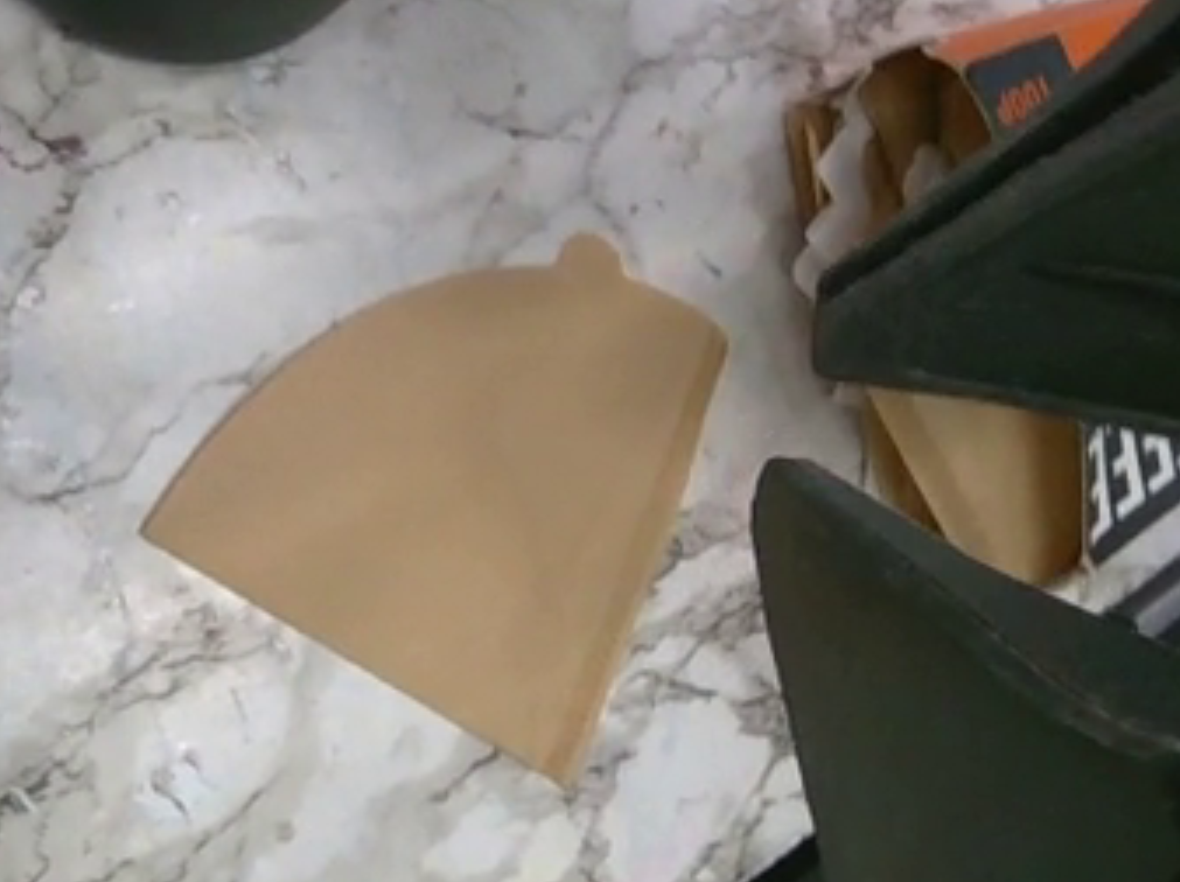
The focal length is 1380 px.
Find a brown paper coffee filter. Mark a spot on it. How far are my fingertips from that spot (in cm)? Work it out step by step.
Where the fingertips would meet: at (358, 488), depth ≈ 14.9 cm
Brown paper coffee filter: at (446, 491), depth ≈ 29.3 cm
Ahead = object depth − fingertip depth = 29.3 − 14.9 = 14.4 cm
Right of the fingertips ≈ 1.2 cm
Down from the fingertips ≈ 1.9 cm
Straight-line distance = √(ahead² + right² + down²) = √(14.4² + 1.2² + 1.9²) = 14.6 cm
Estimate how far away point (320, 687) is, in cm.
27.2
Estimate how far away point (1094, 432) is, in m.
0.34
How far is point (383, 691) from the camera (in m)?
0.28
